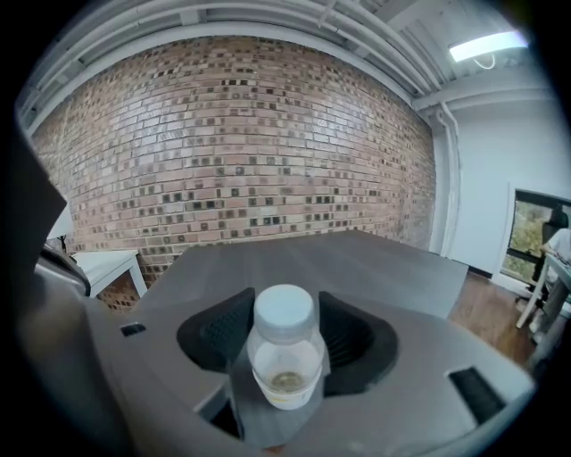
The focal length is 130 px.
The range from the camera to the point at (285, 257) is 571 millimeters.
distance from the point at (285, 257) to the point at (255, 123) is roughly 761 millimeters
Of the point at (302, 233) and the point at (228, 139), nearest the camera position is the point at (228, 139).
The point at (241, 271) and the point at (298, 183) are 606 millimeters apart.
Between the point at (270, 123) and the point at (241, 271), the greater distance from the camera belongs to the point at (270, 123).
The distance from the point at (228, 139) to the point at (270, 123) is 266 millimeters.
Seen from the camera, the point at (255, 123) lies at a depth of 662 millimeters.
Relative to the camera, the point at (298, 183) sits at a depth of 812 millimeters.
